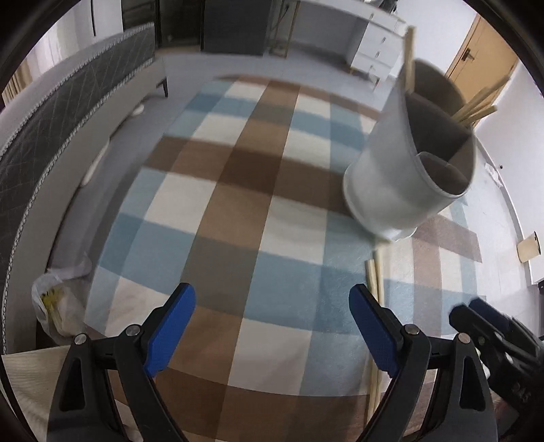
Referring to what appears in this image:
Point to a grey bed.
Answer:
(58, 112)

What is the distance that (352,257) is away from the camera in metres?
0.206

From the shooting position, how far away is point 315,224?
0.216 meters

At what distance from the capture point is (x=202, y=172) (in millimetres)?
223

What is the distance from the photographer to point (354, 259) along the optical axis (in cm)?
20.5

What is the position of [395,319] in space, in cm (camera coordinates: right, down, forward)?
(5.5, 3.9, 7.6)

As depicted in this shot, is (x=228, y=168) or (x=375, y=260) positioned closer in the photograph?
(x=375, y=260)

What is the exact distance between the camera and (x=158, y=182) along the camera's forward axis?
0.210 m

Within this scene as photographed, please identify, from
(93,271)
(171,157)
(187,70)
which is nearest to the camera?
(171,157)

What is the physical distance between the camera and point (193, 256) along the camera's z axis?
18.3 centimetres

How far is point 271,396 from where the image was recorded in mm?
139

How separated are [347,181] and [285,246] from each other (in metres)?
0.103

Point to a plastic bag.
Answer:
(58,299)

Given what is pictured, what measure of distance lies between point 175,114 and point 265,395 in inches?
39.29

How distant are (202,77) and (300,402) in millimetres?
1400

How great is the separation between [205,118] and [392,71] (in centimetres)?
233.6

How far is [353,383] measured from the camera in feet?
0.494

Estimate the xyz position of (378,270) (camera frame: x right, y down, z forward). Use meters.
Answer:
(0.115, 0.041, 0.202)

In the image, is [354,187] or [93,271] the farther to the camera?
[93,271]
